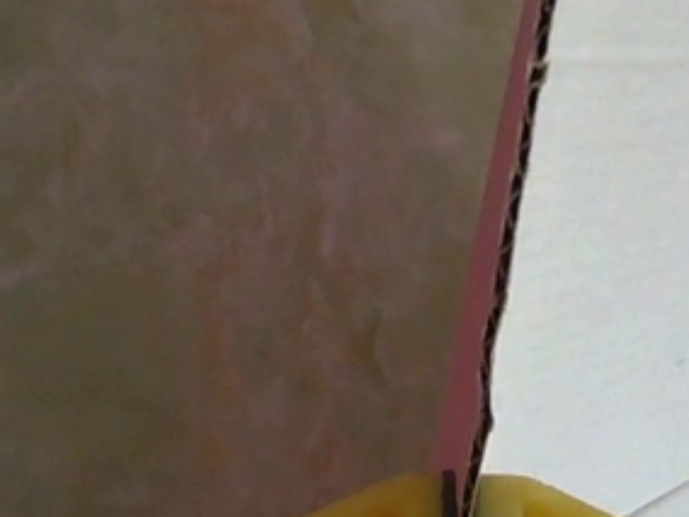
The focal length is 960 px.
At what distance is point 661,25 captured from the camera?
0.436 feet

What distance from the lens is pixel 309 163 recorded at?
0.372 meters

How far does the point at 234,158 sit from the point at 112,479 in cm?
12.1

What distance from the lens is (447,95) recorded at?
0.410 m

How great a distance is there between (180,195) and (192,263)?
26 millimetres

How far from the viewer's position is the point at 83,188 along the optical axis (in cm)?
33.6

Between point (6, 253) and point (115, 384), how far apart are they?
0.179 feet

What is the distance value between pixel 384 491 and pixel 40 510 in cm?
23.4

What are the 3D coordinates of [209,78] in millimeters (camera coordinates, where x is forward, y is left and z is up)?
(369, 51, 69)

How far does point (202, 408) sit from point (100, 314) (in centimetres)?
4.5

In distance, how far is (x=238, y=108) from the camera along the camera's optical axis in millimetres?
369

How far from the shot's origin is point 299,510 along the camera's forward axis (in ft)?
1.061

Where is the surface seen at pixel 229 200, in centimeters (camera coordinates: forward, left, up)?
(35.3, 4.1, 2.2)

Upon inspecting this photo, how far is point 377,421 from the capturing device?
344 millimetres

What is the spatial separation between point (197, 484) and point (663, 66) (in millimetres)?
223

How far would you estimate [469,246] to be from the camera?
0.385m

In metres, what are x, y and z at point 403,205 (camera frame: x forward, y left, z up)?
(0.381, -0.024, 0.022)

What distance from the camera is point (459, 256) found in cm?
38.2
